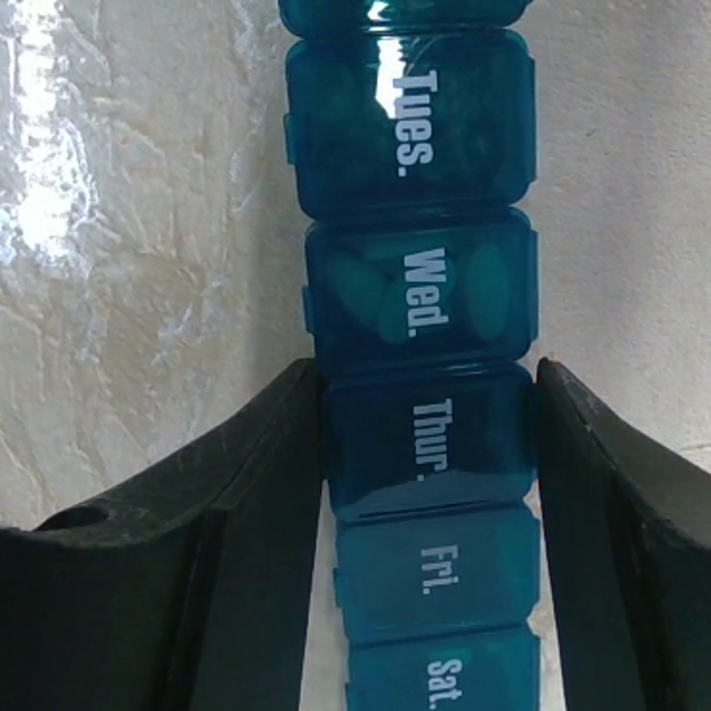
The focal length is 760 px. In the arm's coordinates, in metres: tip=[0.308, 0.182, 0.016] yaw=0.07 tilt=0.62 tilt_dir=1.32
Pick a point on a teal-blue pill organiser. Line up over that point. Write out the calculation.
Teal-blue pill organiser: at (437, 292)
Going straight down, the gripper lands at: (431, 376)
Offset right in the image ≈ -0.001 m
Offset up in the image ≈ 0.022 m
Image right, in the arm's axes = (cos(yaw), sin(yaw)) = (cos(0.07), sin(0.07)) = (0.998, 0.070)
Image up, in the arm's axes = (-sin(yaw), cos(yaw)) = (-0.070, 0.998)
Move = offset right * image right + offset up * image up = -0.001 * (0.998, 0.070) + 0.022 * (-0.070, 0.998) = (-0.003, 0.022) m
Goal = tip + move = (0.308, 0.182) + (-0.003, 0.022) = (0.305, 0.204) m
Distance to move = sqrt((-0.003)^2 + 0.022^2) = 0.022 m
Already lined up (within 0.02 m)? 0.022 >= 0.02, so no
